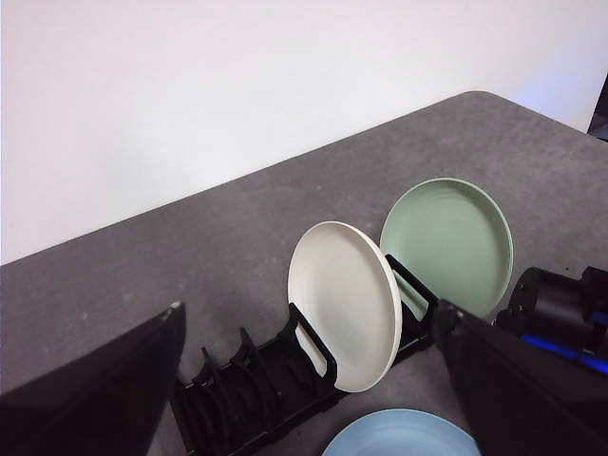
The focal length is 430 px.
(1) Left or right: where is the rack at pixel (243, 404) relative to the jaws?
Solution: Left
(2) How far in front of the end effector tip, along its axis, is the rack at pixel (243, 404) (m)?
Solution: Approximately 0.304 m
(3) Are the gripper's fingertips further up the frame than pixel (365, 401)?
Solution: Yes
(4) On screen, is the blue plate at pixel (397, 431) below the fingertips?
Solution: Yes
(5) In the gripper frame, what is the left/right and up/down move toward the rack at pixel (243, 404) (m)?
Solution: Left: 0.082 m / down: 0.313 m
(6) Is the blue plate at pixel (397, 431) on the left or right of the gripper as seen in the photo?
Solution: Right
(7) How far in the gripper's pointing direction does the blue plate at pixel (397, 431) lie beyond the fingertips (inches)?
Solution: Approximately 10.3 in
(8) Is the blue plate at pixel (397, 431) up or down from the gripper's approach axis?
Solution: Down
